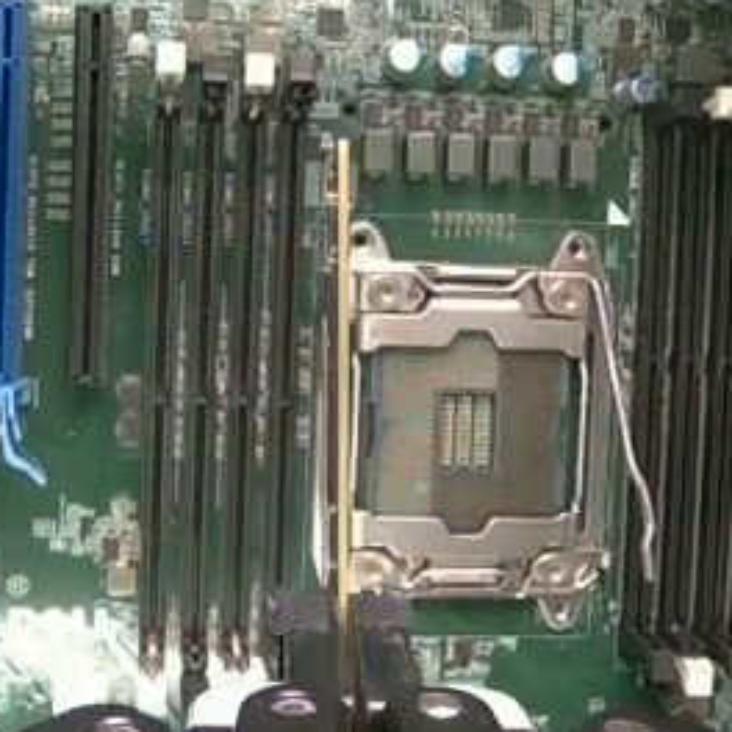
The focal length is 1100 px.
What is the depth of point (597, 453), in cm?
28.0
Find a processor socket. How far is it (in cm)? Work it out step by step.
Pixel: (478, 403)
Opposite edges: (480, 596), (482, 266)
Apparent size = √((482 − 480)² + (596 − 266)²) = 330 px
True size ≈ 8.3 cm
Depth = focal length × true size ÷ apparent size = 1100 × 8.3 ÷ 330 = 27.7 cm
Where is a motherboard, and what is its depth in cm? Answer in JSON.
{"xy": [245, 237], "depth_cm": 26.9}
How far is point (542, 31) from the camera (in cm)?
27.7
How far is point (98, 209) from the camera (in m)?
0.261
